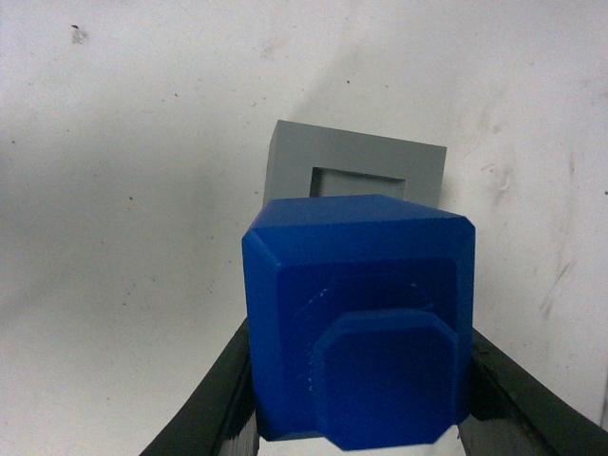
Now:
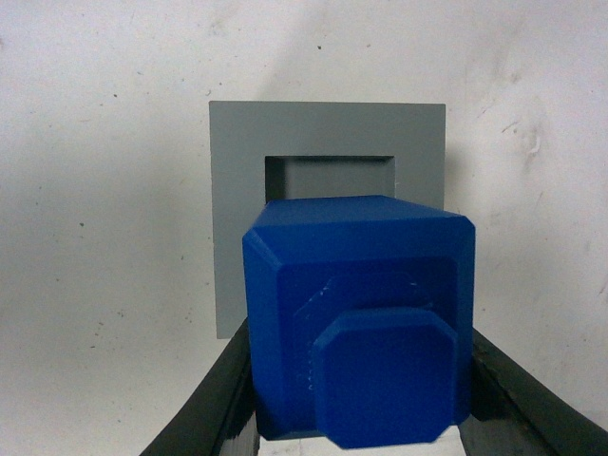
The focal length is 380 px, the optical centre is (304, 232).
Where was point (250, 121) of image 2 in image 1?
[302, 137]
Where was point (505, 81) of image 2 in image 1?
[488, 130]
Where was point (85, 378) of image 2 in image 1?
[114, 331]
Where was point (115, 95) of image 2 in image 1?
[176, 94]
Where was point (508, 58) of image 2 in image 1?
[493, 113]
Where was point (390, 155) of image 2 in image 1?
[403, 178]
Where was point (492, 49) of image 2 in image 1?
[481, 104]
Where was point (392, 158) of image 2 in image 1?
[404, 181]
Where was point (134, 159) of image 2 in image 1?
[184, 149]
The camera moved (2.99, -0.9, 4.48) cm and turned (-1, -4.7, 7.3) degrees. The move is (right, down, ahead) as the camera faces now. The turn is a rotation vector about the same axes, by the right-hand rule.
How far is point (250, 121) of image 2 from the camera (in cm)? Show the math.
Match in image 1: (302, 137)
Lens distortion: small
With the camera's turn undone = (302, 137) rotated by (1, 4.7, -7.3) degrees = (321, 129)
Parallax in x = 321 - 250 = 71 px
Pixels from centre = 321 - 304 = 17 px
Depth = (focal length * move right - pixels from centre * move ahead) / parallax = (380 * 2.99 - 17 * 4.48) / 71 = (1136.2 - 76.16) / 71 = 1060.04 / 71 = 14.9 cm
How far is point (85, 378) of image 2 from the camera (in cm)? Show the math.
Match in image 1: (114, 331)
Lens distortion: small
With the camera's turn undone = (114, 331) rotated by (1, 4.7, -7.3) degrees = (165, 341)
Parallax in x = 165 - 85 = 80 px
Pixels from centre = 165 - 304 = -139 px
Depth = (focal length * move right - pixels from centre * move ahead) / parallax = (380 * 2.99 - (-139) * 4.48) / 80 = (1136.2 - (-622.72)) / 80 = 1758.92 / 80 = 22.0 cm
